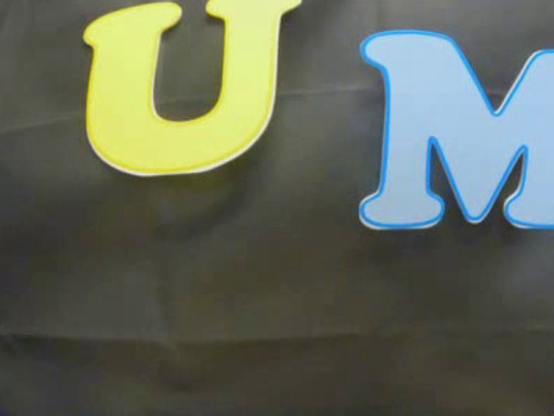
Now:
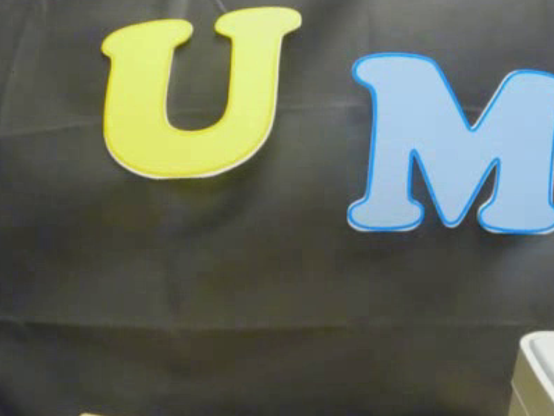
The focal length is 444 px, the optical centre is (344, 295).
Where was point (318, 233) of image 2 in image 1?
[326, 232]
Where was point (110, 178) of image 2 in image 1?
[95, 177]
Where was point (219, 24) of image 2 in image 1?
[210, 5]
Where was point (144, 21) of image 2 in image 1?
[128, 6]
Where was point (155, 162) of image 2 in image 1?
[143, 157]
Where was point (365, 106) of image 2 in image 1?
[376, 89]
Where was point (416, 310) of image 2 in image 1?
[439, 316]
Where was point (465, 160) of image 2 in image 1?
[489, 148]
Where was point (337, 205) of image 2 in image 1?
[347, 200]
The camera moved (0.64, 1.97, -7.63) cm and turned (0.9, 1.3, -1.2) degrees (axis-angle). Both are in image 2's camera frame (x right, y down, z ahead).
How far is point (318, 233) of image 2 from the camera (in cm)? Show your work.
In image 1: (326, 232)
Lens distortion: too large to triangulate
Depth ≈ 71.1 cm
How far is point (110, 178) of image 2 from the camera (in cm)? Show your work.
In image 1: (95, 177)
Lens distortion: too large to triangulate
Depth ≈ 65.9 cm
